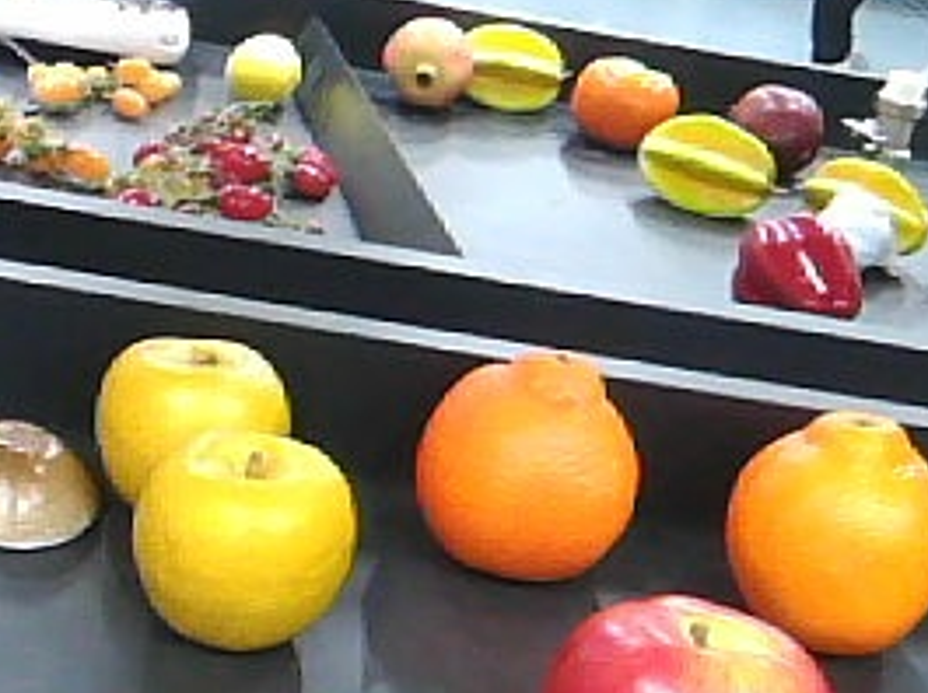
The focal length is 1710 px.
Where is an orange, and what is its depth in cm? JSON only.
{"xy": [835, 530], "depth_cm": 70.1}
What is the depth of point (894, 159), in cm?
149.7
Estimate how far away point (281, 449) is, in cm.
66.3
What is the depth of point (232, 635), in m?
0.635
